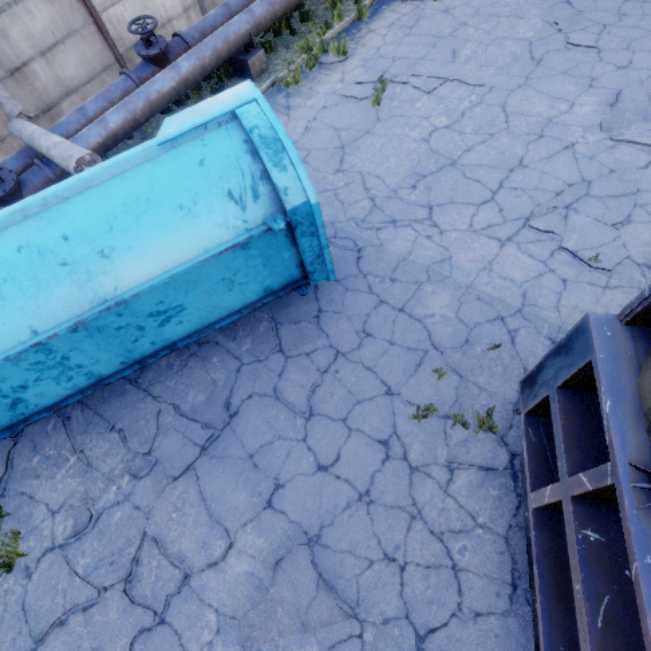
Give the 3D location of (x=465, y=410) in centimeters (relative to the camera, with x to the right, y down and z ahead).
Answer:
(169, 102, 535)

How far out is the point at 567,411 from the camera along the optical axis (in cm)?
358

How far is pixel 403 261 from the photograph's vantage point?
6659mm

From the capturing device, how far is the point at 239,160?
15.1ft

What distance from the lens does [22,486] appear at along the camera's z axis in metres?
5.88

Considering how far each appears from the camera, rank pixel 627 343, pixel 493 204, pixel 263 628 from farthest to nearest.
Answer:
pixel 493 204
pixel 263 628
pixel 627 343

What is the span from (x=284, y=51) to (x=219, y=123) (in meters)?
7.74

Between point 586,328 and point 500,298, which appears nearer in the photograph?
point 586,328

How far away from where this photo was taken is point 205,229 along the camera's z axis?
4.62 m

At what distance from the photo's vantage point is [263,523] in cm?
507

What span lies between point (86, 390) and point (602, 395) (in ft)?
18.9

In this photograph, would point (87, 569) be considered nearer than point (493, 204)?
Yes

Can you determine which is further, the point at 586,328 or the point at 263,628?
the point at 263,628

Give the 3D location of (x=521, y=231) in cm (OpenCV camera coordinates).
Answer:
(295, -144, 656)

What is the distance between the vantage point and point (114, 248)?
447 centimetres

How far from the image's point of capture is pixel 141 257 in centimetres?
454

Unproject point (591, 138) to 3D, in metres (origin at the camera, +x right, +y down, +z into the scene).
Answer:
(4.45, -3.15, 7.26)

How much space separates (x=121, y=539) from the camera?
526cm

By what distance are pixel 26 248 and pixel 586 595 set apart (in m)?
5.71

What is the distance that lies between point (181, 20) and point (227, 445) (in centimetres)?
1151

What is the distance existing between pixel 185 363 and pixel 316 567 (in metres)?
3.29

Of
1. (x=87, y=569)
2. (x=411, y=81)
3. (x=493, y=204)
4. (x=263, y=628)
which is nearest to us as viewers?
(x=263, y=628)

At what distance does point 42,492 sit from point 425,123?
29.0 feet
